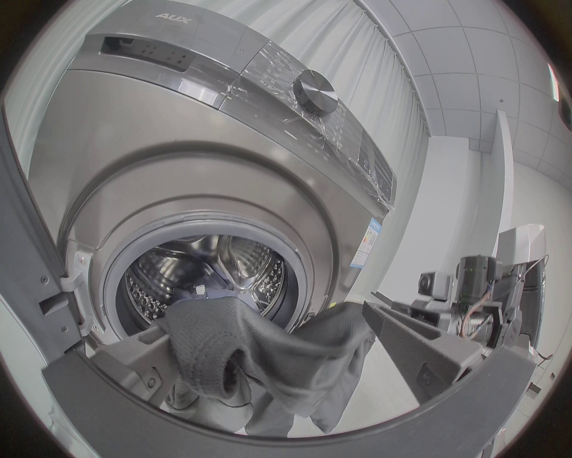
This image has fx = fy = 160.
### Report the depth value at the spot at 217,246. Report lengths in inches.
About 17.5 in.

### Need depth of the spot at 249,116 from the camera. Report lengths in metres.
I'd say 0.127 m.

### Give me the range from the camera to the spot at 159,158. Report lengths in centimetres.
Estimated at 10.9 cm.

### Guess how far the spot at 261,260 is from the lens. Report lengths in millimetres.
Roughly 575 mm from the viewpoint.

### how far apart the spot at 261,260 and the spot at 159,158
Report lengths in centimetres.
Around 50.2 cm, point to point.

